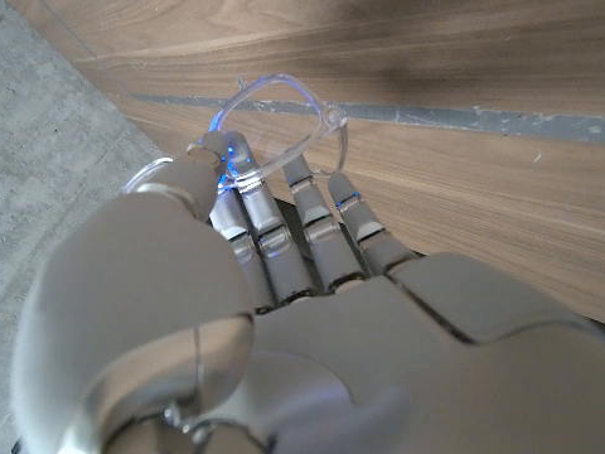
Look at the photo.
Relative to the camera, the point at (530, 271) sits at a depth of 34.5 cm.
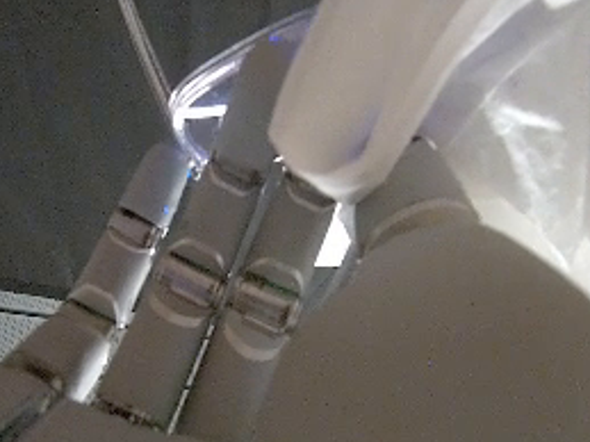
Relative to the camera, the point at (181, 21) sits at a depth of 57.4 cm.
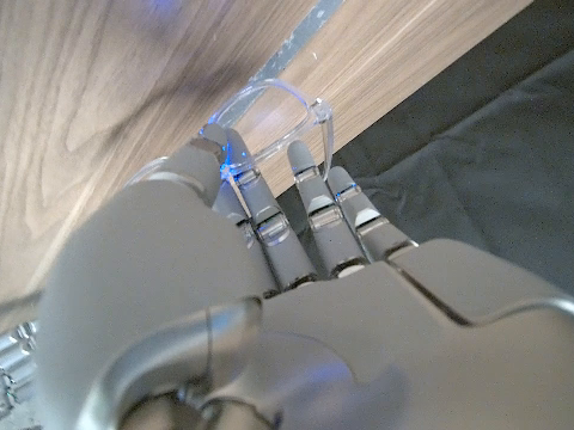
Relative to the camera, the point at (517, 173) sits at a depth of 33.5 cm.
